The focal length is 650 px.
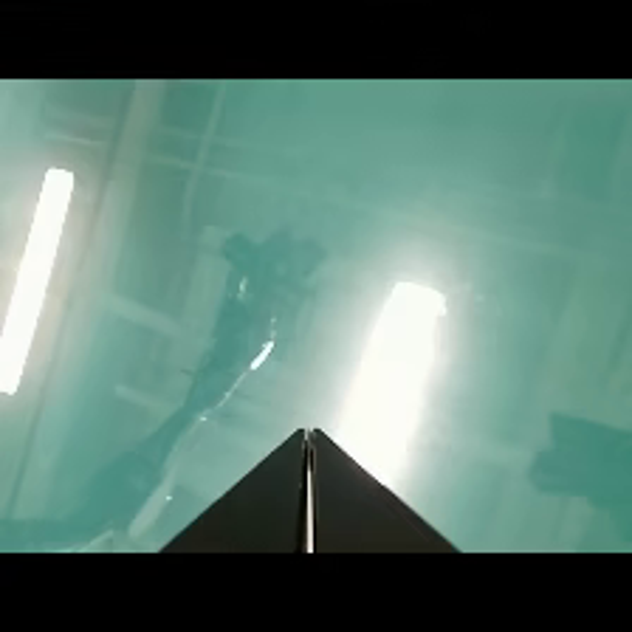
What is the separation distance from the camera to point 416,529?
11.0cm

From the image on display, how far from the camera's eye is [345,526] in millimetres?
111

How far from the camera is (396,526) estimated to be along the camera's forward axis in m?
0.111

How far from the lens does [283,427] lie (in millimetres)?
399

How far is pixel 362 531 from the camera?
109 millimetres

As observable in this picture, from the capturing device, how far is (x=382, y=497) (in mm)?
123

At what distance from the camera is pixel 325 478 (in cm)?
13.4
